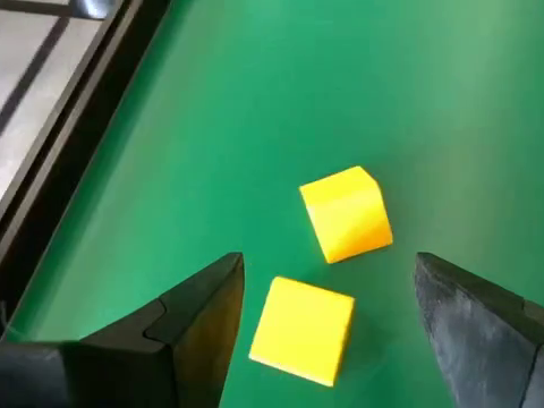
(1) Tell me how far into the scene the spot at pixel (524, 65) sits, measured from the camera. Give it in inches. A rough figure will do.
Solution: 7 in
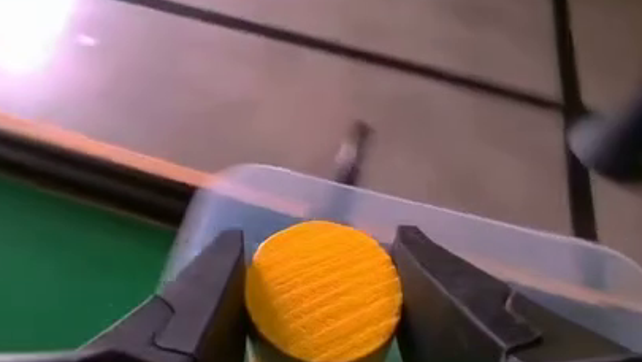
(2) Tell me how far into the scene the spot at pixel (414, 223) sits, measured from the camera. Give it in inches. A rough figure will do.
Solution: 10 in
